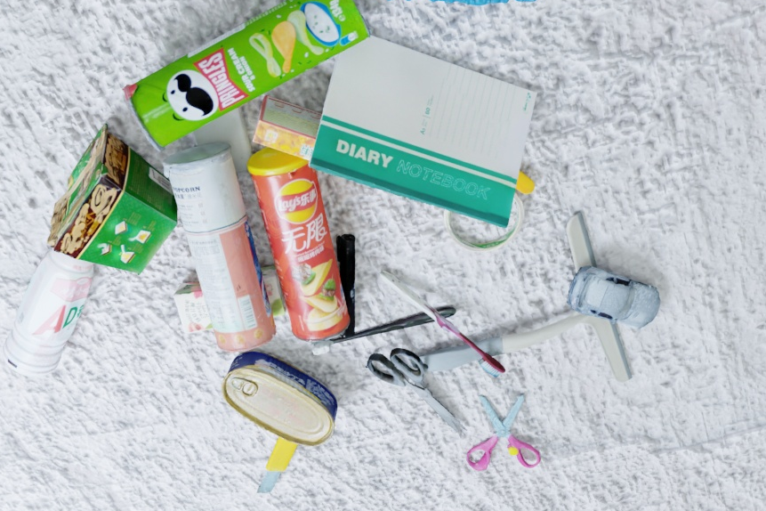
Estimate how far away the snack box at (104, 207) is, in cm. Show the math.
Edges: (142, 157), (74, 258)
Actual size across the line of sight ≈ 13.0 cm
Apparent size = √((142 − 74)² + (258 − 157)²) = 122 px
Focal length ≈ 820 px
Depth = focal length × actual size ÷ apparent size = 820 × 13.0 ÷ 122 = 87.4 cm
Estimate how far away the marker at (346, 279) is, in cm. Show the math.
Edges: (345, 233), (345, 335)
Actual size across the line of sight ≈ 11.9 cm
Apparent size = 335 − 233 = 102 px
Depth = focal length × actual size ÷ apparent size = 820 × 11.9 ÷ 102 = 95.7 cm
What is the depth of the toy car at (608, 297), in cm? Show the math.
Edges: (570, 284), (657, 313)
Actual size across the line of sight ≈ 10.3 cm
Apparent size = √((657 − 570)² + (313 − 284)²) = 92 px
Depth = focal length × actual size ÷ apparent size = 820 × 10.3 ÷ 92 = 91.8 cm
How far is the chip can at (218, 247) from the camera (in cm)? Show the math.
Edges: (193, 147), (254, 348)
Actual size across the line of sight ≈ 22.1 cm
Apparent size = √((254 − 193)² + (348 − 147)²) = 210 px
Depth = focal length × actual size ÷ apparent size = 820 × 22.1 ÷ 210 = 86.3 cm
